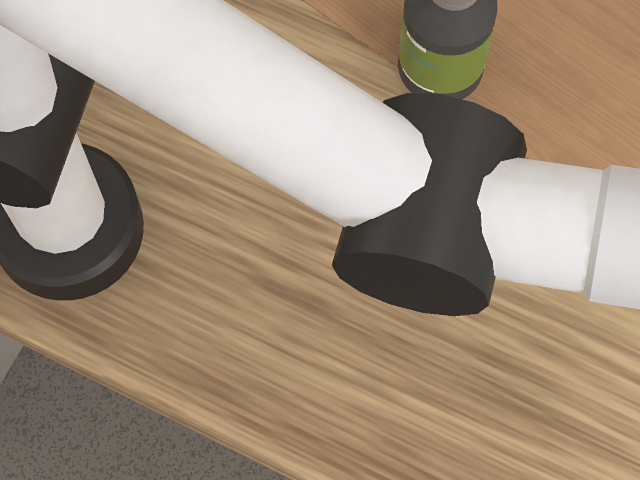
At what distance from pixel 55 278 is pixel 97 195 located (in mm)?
54

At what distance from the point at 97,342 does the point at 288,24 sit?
0.236 meters

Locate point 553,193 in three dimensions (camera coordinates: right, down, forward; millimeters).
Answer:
(96, -19, 577)

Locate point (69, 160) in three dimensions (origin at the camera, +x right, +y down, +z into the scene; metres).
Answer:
(-0.128, -0.040, 0.716)

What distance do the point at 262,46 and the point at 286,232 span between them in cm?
30.7

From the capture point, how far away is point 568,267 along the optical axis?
0.578 metres

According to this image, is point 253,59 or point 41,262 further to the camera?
point 41,262

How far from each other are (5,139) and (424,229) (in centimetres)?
20.5

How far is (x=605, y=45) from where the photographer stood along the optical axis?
88.4 cm

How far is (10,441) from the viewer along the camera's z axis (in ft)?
5.695

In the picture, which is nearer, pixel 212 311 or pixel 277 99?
pixel 277 99

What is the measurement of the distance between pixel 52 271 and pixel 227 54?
0.302 metres

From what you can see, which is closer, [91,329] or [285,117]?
[285,117]

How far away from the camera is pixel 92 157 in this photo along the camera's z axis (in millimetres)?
823

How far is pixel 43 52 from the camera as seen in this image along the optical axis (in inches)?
24.57

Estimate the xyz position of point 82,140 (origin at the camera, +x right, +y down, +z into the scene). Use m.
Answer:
(-0.146, -0.061, 0.865)

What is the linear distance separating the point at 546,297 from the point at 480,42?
0.155 meters

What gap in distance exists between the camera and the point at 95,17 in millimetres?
513

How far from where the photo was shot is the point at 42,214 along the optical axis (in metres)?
0.747

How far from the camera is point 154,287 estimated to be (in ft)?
2.733

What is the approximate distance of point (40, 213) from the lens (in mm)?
745
